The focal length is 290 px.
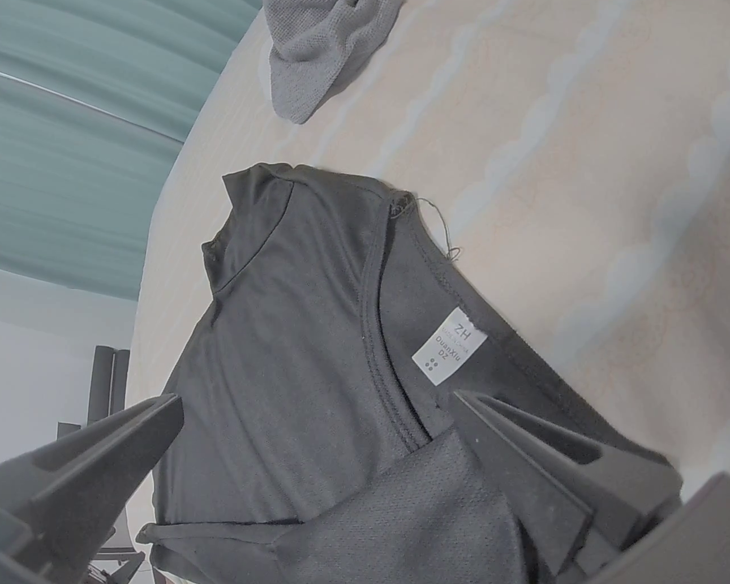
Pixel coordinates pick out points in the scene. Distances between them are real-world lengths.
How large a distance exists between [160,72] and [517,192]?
157.6 centimetres

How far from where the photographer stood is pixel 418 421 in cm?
13.7

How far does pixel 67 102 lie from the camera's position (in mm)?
763

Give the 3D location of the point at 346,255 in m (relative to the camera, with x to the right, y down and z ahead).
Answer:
(-0.011, -0.023, 0.183)

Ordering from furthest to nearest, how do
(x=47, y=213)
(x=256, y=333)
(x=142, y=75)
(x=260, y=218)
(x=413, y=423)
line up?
1. (x=47, y=213)
2. (x=142, y=75)
3. (x=260, y=218)
4. (x=256, y=333)
5. (x=413, y=423)

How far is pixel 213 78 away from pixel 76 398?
2.33 m

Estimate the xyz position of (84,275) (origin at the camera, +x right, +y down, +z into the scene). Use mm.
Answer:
(-2180, -60, 1652)

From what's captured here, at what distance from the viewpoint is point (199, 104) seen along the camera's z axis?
3.618ft

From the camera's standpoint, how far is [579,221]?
0.361 ft

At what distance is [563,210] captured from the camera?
11.5 centimetres

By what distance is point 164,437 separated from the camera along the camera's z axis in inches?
2.89

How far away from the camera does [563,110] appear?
0.373 ft

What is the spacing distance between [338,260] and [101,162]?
1.81 meters

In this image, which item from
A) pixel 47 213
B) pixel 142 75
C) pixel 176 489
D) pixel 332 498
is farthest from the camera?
pixel 47 213

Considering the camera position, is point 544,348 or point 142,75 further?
point 142,75

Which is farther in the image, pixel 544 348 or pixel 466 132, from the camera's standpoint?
pixel 466 132

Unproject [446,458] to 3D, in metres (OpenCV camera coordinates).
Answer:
(0.037, 0.073, 0.122)

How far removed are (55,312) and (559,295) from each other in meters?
2.81

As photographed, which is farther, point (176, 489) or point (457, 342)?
point (176, 489)

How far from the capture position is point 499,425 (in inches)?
2.97

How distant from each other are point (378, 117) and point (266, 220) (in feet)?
0.47

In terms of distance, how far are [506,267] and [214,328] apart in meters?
0.31

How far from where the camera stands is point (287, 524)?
16.6 centimetres
